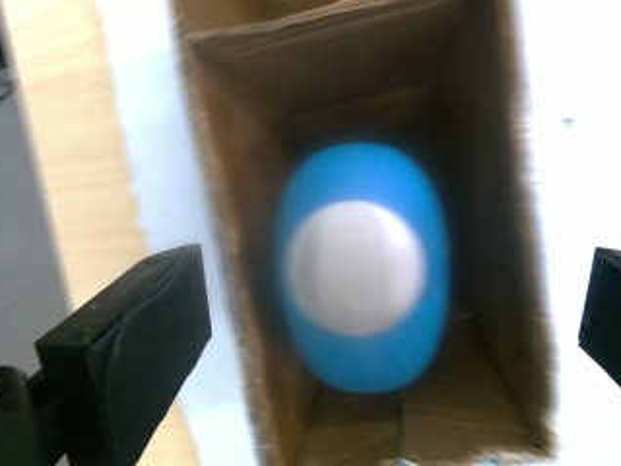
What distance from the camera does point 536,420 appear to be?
0.13 meters

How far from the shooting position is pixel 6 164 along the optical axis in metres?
1.12

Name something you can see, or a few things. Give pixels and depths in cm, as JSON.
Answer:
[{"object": "blue bottle", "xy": [361, 280], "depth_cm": 9.7}]

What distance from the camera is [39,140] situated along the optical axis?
0.35 metres

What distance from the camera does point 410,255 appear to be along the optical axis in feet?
0.32

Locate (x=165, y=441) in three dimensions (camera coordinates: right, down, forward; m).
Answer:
(-0.110, 0.161, 0.335)

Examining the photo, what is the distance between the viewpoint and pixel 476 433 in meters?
0.14

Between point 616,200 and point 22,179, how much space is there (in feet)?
4.14

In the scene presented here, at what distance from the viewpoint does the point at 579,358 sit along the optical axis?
0.27 meters

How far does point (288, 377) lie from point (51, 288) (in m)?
1.16

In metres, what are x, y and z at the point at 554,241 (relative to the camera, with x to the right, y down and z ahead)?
(0.164, 0.006, 0.268)

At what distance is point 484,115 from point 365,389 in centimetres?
10.5

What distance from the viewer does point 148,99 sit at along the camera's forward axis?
12.45 inches

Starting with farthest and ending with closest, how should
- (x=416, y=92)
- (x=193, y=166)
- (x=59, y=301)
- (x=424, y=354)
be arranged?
(x=59, y=301) > (x=193, y=166) > (x=416, y=92) > (x=424, y=354)

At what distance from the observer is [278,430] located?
15.3 cm

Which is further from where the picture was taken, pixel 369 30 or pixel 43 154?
pixel 43 154

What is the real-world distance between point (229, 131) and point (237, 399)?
232 millimetres

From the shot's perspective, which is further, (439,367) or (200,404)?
(200,404)
